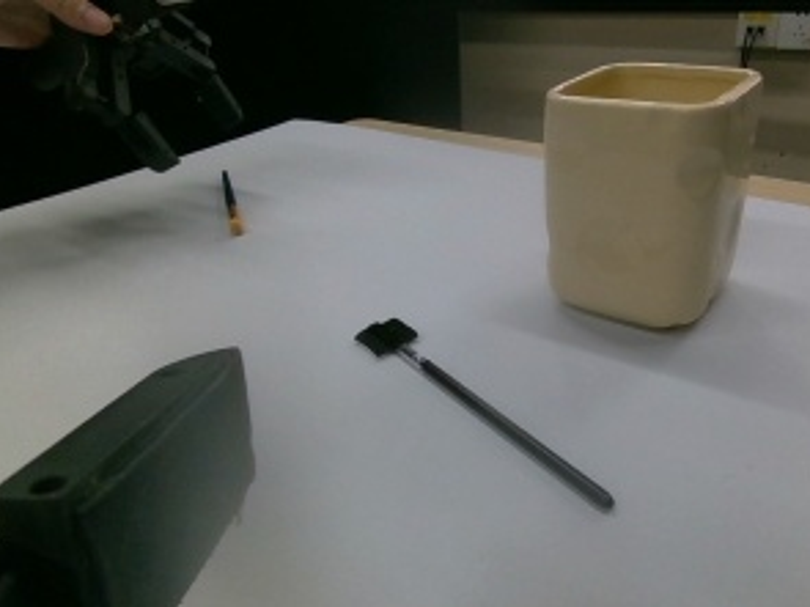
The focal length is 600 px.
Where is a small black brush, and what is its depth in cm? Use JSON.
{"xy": [388, 336], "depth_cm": 30.8}
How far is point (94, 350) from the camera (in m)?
0.326
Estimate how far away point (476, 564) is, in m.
0.197
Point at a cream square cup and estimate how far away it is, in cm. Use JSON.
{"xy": [652, 124], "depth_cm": 24.2}
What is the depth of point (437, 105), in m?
1.478
